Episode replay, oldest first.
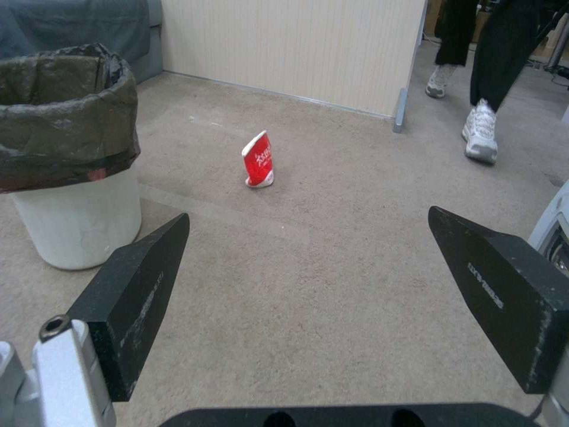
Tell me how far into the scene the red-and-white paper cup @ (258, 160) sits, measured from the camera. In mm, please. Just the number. 821
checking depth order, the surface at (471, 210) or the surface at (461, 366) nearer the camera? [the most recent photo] surface at (461, 366)
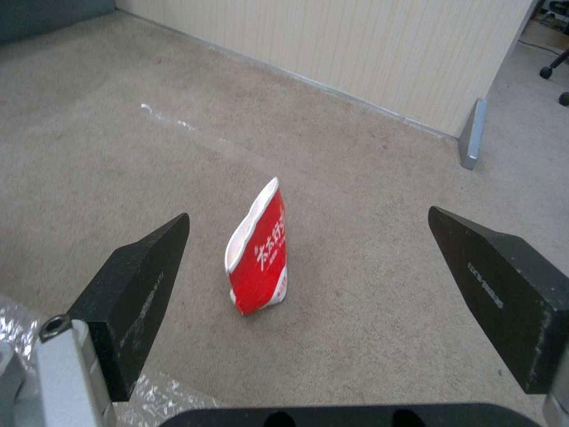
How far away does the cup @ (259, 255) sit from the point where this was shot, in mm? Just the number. 381
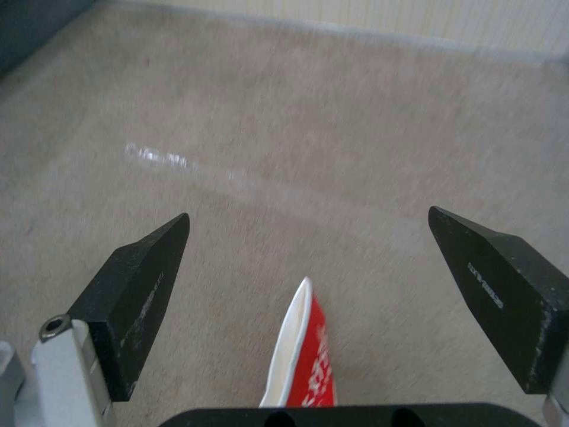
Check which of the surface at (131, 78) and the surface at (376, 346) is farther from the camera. surface at (131, 78)
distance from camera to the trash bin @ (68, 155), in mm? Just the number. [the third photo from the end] 436
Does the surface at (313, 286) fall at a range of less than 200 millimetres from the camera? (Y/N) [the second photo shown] N
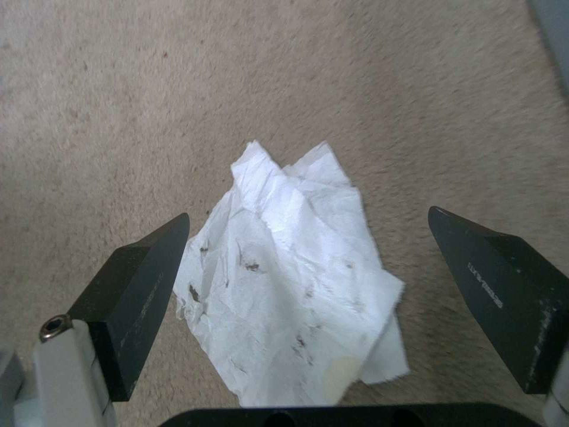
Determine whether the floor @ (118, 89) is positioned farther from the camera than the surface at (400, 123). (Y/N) Y
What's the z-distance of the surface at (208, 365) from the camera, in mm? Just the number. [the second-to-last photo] 303
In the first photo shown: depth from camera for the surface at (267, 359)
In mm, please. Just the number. 465
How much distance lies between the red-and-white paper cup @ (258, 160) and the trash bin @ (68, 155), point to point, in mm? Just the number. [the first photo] 463
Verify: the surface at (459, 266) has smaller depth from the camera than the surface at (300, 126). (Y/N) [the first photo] Y
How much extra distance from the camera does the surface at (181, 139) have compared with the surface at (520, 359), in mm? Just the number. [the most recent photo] 156
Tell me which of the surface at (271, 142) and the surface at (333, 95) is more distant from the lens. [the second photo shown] surface at (333, 95)
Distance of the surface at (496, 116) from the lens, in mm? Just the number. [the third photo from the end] 1109
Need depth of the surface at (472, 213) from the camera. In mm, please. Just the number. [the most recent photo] 177
